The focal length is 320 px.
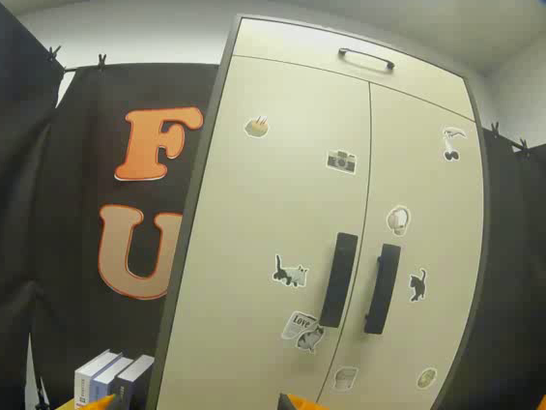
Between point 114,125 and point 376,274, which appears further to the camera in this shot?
point 114,125

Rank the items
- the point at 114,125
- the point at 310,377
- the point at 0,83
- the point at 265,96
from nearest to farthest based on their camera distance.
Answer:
1. the point at 310,377
2. the point at 265,96
3. the point at 0,83
4. the point at 114,125

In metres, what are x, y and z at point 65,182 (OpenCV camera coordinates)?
(-0.723, -0.121, 0.919)

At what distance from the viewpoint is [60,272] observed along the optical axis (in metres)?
0.854

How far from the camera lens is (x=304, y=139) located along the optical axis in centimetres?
49.3

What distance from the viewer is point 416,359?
0.429 meters

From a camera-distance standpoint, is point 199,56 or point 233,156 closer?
point 233,156

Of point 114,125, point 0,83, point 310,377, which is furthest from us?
point 114,125

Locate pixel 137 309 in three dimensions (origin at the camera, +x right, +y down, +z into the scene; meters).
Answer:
(-0.432, 0.382, 0.875)

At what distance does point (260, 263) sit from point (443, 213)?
33.6cm

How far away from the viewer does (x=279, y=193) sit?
0.466 metres

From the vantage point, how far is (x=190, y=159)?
988 mm

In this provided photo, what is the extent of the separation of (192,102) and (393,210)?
84.2cm

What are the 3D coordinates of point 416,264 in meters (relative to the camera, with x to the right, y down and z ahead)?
(0.240, 0.098, 0.464)

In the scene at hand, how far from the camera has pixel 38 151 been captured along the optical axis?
0.888m

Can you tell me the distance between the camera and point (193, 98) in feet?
3.419

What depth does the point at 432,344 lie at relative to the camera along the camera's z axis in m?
0.436

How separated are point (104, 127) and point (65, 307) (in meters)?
0.762

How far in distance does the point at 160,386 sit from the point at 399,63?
837 millimetres

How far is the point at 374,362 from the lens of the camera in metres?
0.424

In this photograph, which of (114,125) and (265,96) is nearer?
(265,96)

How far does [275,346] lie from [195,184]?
0.303m

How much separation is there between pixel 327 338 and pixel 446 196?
347mm
